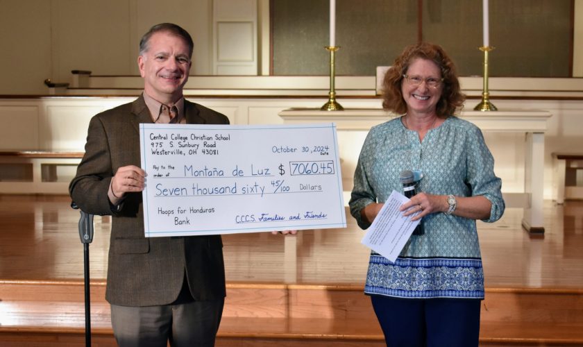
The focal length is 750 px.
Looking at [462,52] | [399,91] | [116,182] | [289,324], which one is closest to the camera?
[116,182]

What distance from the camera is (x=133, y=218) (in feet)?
6.57

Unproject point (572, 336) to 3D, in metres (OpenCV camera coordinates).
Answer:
(1.25, 0.72, 3.33)

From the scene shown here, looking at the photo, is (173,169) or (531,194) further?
(531,194)

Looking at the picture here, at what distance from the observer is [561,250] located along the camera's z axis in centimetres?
461

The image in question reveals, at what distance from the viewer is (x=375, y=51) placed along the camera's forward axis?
995 cm

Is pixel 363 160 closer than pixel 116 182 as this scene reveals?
No

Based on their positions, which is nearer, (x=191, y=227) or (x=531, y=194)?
(x=191, y=227)

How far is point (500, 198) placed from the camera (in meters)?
2.17

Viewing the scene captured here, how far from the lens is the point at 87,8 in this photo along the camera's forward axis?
1005 centimetres

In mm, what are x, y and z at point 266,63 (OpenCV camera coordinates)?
(-330, -1471, 10047)

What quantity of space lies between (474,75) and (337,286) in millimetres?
6373

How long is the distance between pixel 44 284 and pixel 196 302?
190 centimetres

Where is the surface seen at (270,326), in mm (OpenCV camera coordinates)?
(-97, 704, 3457)

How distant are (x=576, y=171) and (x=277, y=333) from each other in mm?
4965

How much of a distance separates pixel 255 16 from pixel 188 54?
8045mm

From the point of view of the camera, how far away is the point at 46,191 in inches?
283

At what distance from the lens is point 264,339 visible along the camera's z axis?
3.36 m

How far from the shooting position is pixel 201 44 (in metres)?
10.1

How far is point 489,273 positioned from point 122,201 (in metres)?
2.51

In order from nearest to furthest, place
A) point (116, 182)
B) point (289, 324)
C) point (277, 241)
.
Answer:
1. point (116, 182)
2. point (289, 324)
3. point (277, 241)

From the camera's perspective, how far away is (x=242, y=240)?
5023 mm

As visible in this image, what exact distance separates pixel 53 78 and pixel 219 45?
7.44 ft
